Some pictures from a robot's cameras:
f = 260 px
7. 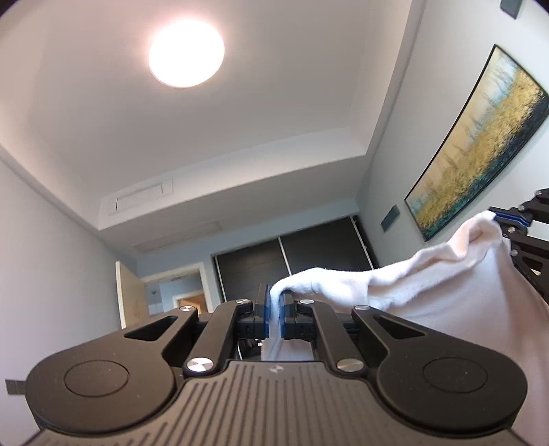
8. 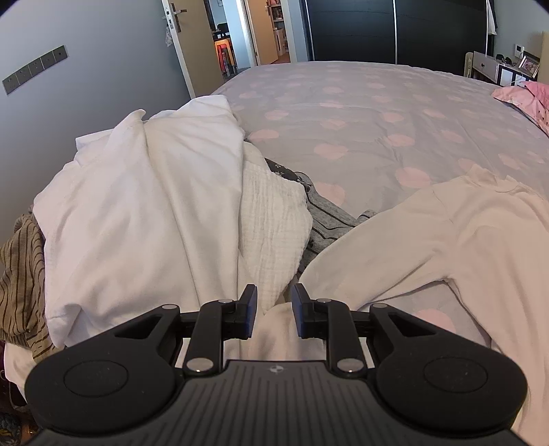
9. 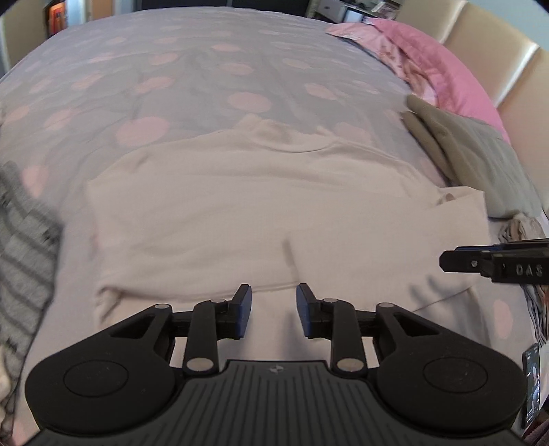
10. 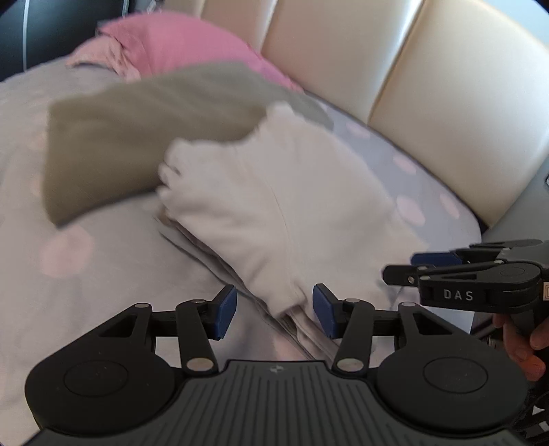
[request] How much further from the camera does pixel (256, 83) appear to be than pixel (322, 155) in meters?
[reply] About 0.17 m further away.
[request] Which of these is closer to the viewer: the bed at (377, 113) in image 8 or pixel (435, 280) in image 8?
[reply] Pixel (435, 280) in image 8 is closest.
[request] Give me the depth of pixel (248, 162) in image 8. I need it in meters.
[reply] 0.31 m, roughly.
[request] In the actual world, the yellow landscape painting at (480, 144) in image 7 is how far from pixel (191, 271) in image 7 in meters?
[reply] 3.01 m or so.
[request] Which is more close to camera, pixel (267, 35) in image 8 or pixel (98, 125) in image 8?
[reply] I'd say pixel (98, 125) in image 8.
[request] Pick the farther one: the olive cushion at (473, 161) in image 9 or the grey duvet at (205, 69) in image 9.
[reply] The grey duvet sits farther back.
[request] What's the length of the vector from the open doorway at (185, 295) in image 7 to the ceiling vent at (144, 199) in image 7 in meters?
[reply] Somewhere around 2.21 m.
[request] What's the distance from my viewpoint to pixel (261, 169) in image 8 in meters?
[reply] I'd estimate 0.31 m.
